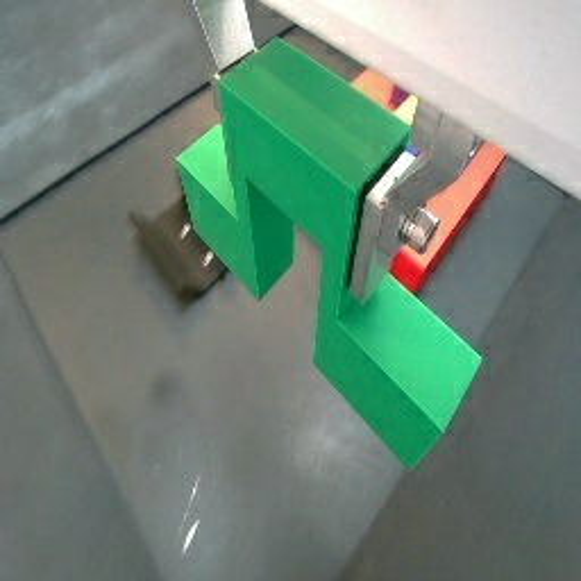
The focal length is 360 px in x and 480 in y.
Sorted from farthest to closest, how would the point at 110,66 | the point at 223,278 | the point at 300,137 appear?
the point at 110,66 → the point at 223,278 → the point at 300,137

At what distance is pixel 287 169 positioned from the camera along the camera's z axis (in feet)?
0.40

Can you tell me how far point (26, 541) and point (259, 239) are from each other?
31.2 cm

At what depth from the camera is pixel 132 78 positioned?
1.876 feet

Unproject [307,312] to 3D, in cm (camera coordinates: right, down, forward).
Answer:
(2.9, 2.0, 43.9)

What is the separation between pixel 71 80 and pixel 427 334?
1.960 feet

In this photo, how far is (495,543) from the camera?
0.849ft

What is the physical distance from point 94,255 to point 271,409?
287mm

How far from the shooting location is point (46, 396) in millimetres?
371

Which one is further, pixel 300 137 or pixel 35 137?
pixel 35 137

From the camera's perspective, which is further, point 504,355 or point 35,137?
point 35,137

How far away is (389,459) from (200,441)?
0.20 meters

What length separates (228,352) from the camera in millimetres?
414

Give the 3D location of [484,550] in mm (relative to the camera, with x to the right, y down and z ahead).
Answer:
(149, 145, 260)

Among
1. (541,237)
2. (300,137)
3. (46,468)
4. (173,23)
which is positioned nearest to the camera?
(300,137)

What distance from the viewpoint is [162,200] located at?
515 mm

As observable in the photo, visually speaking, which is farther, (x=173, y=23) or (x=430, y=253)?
(x=173, y=23)

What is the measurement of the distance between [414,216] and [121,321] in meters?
0.41

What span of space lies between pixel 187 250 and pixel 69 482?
235 millimetres

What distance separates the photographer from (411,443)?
146 mm

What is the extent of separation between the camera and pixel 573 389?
30.8 centimetres

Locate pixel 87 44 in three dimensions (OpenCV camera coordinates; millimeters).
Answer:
(-304, -285, 541)

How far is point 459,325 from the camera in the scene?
17.05 inches
